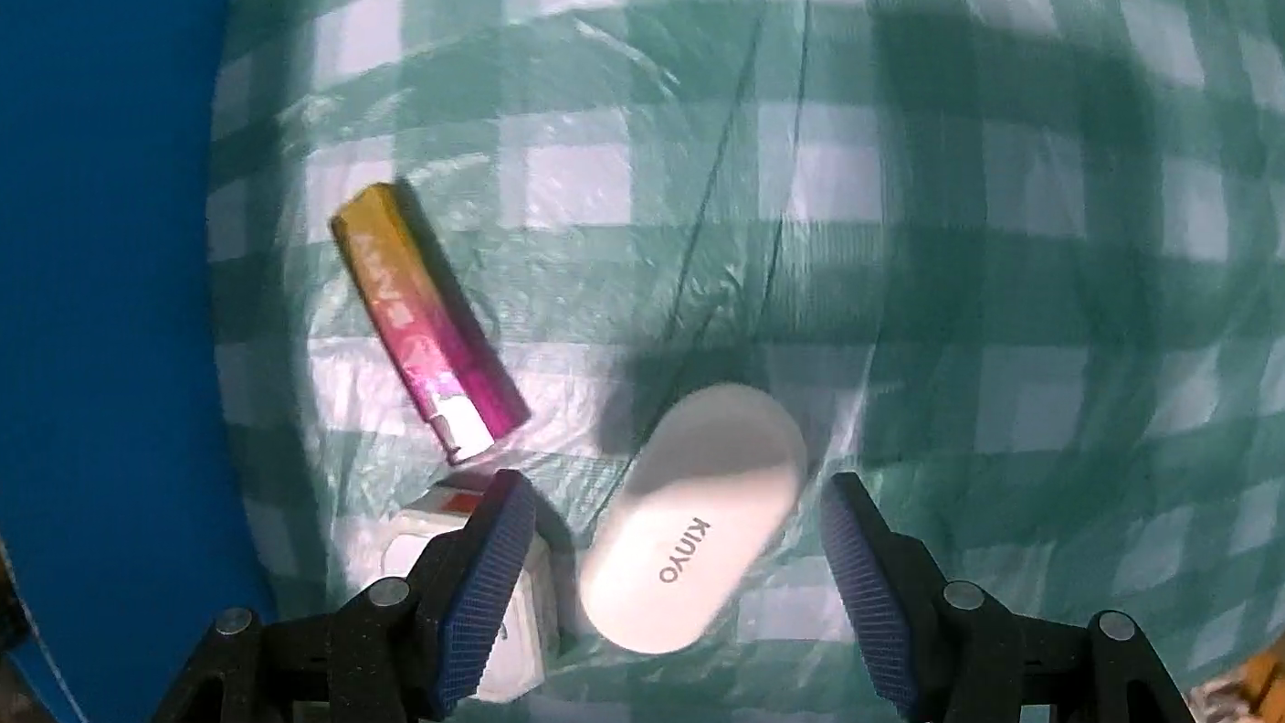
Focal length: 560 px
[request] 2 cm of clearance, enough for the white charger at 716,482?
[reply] No.
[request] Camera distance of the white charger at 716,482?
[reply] 11.9 cm.
